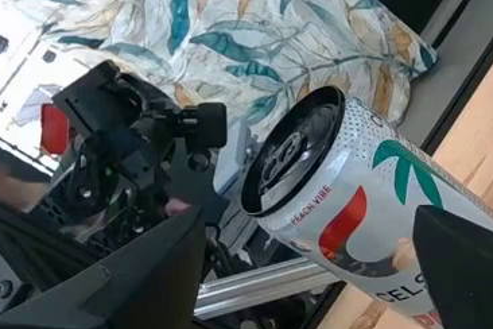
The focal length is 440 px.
Left or right of the claw is the can seen at (x=368, y=211)?
Answer: Right
From the tips of the fingers, how far forward along the approach axis is the can seen at (x=368, y=211)?
Answer: Approximately 0.025 m
